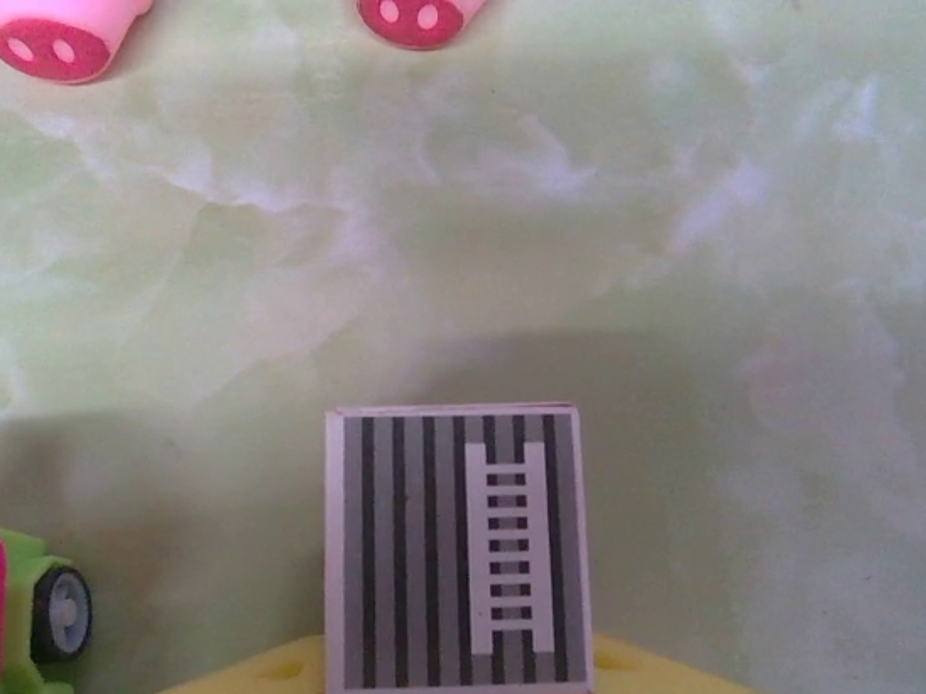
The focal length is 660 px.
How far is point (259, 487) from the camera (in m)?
0.102
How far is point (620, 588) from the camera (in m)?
0.100
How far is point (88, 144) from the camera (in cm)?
11.3
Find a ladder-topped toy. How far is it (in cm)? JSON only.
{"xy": [455, 554], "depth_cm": 6.5}
